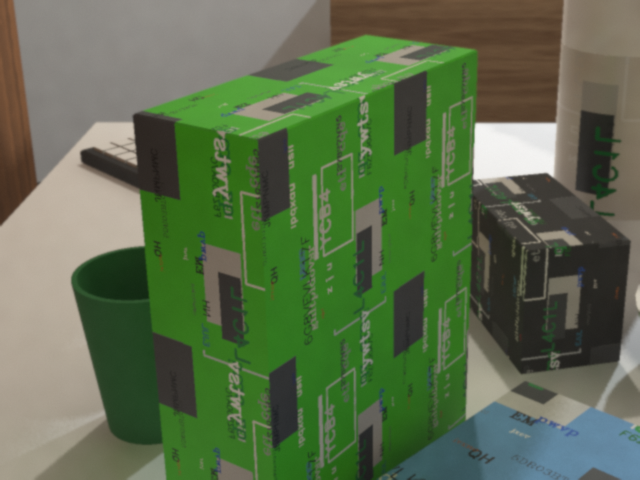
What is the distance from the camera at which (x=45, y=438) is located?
1.981 feet

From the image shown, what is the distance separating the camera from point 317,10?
3217mm

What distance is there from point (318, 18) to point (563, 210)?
262.8 centimetres

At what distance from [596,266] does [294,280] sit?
0.26 metres

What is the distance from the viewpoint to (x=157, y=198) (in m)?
0.44

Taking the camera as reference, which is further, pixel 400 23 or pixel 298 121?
pixel 400 23

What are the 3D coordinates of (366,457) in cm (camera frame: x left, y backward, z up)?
(-2.2, -51.9, -10.2)

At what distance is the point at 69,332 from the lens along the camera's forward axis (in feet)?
2.36

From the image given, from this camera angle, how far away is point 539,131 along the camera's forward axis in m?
1.09

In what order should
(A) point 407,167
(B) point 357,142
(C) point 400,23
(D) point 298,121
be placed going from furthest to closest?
1. (C) point 400,23
2. (A) point 407,167
3. (B) point 357,142
4. (D) point 298,121

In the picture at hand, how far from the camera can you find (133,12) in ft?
10.18

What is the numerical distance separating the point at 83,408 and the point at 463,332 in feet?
0.73

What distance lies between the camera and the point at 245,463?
0.47 meters

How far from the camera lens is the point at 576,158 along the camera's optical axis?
76.7cm

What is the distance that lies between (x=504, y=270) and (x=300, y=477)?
0.779 feet

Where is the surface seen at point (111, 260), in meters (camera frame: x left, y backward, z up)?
(0.115, -0.609, -0.011)
